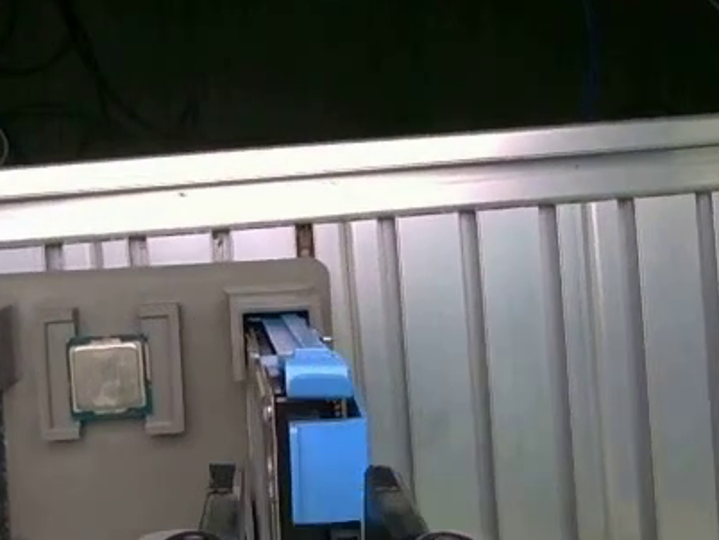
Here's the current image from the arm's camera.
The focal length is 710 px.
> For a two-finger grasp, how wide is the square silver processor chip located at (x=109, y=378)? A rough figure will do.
~4 centimeters.
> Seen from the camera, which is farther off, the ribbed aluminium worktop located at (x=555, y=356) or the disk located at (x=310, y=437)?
The ribbed aluminium worktop.
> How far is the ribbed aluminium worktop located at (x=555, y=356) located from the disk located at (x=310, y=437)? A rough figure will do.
~21 centimeters.
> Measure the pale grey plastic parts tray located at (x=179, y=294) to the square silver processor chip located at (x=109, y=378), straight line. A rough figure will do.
~5 centimeters.
